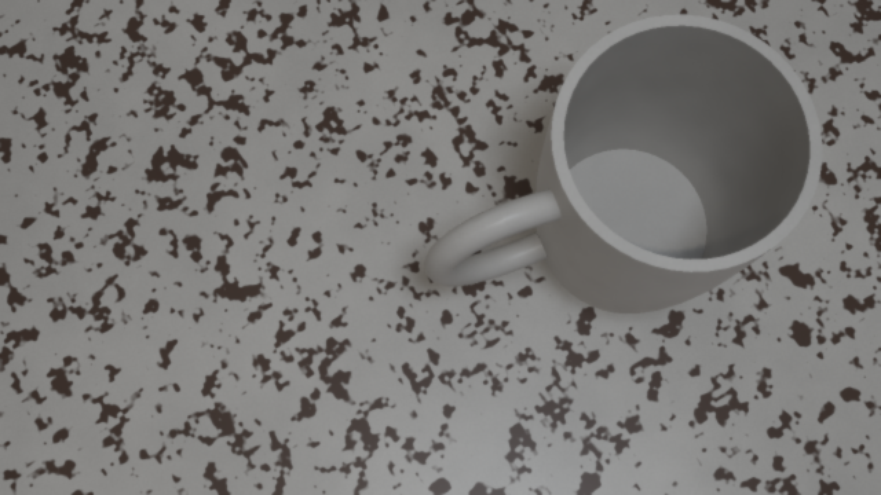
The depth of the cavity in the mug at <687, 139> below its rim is 3.8 inches.
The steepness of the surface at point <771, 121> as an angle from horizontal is 89 deg.
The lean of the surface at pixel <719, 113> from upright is 3 deg.
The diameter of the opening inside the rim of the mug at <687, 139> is 2.8 inches.
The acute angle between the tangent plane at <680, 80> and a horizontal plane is 88 deg.
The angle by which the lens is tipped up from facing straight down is 14 deg.
